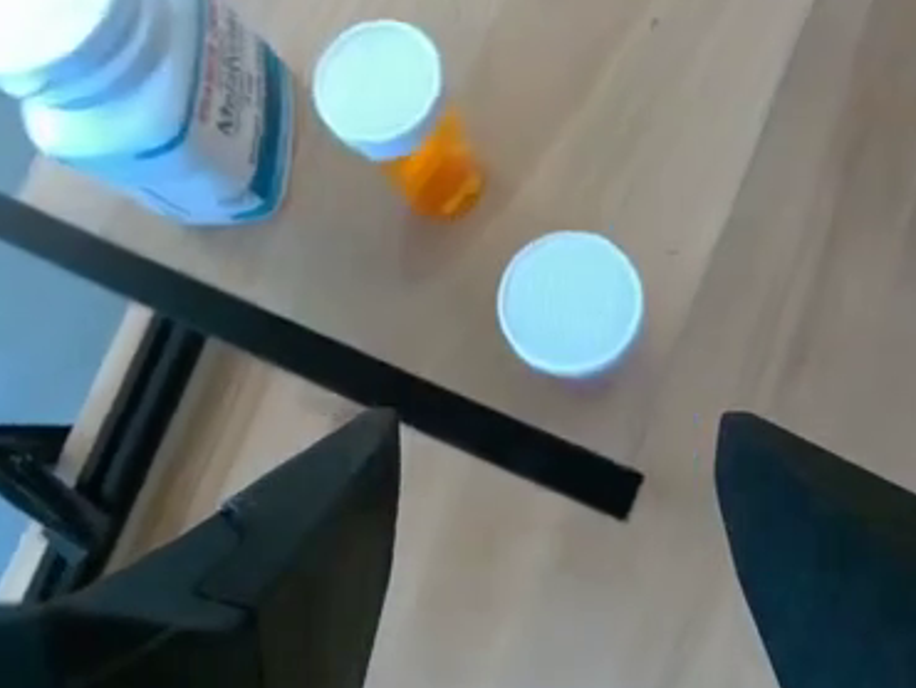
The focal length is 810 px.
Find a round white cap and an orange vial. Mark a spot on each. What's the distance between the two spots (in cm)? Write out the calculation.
Round white cap: pixel (570, 303), depth ≈ 14.6 cm
Orange vial: pixel (382, 107), depth ≈ 15.7 cm
Offset in the image plane ≈ 5.3 cm
Depth offset = 15.7 − 14.6 = 1.1 cm
Total distance = √(offset in the image plane² + depth offset²) = √(5.3² + 1.1²) = 5.4 cm
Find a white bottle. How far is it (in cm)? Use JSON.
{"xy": [85, 18], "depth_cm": 14.7}
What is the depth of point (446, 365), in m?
0.209
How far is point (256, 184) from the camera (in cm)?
20.5
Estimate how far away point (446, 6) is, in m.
0.229
